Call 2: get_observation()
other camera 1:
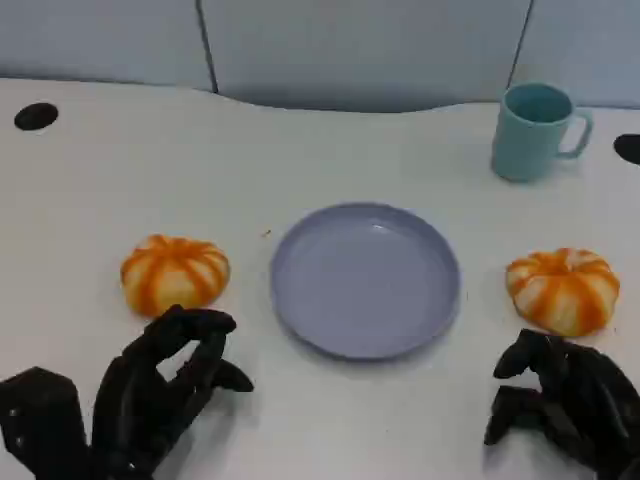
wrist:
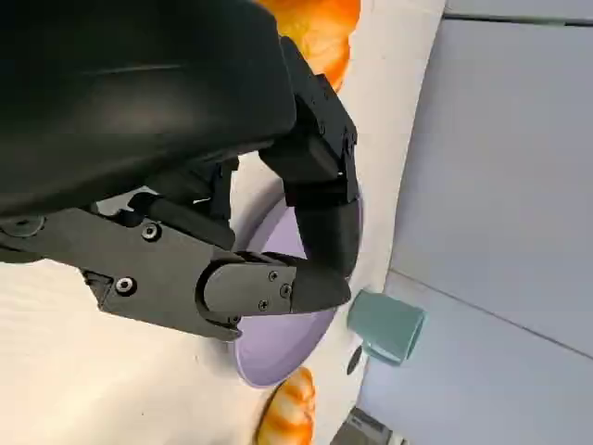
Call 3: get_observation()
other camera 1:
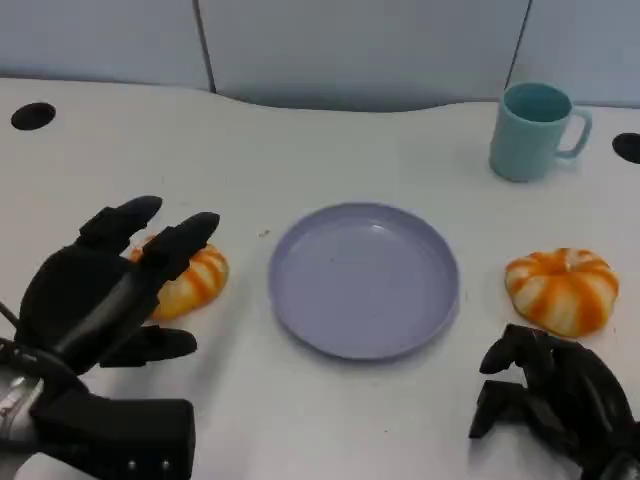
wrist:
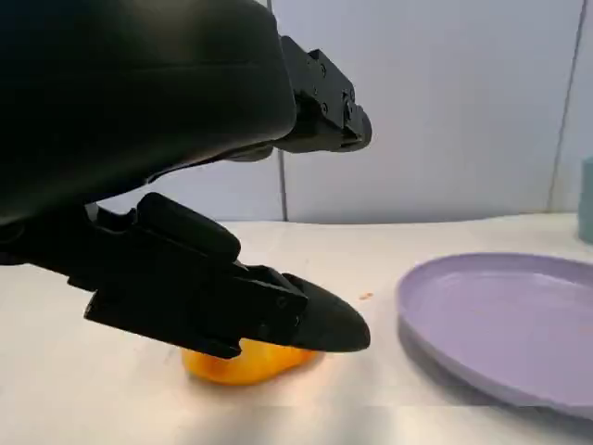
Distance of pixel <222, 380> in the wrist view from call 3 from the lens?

approximately 0.220 m

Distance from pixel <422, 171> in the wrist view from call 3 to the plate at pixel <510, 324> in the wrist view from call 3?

approximately 0.269 m

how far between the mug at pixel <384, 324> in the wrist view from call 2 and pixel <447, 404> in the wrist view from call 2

approximately 0.267 m

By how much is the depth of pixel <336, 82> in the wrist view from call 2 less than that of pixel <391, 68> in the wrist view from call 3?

0.222 m

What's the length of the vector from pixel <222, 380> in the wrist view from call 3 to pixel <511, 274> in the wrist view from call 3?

approximately 0.259 m

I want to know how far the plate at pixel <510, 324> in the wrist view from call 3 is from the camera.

approximately 0.259 m

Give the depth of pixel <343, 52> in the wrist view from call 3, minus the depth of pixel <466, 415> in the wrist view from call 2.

-0.161 m

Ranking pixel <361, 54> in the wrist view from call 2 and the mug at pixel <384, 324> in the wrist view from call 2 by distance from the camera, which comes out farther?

the mug at pixel <384, 324> in the wrist view from call 2

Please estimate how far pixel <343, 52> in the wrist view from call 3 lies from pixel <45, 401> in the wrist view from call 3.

approximately 0.447 m

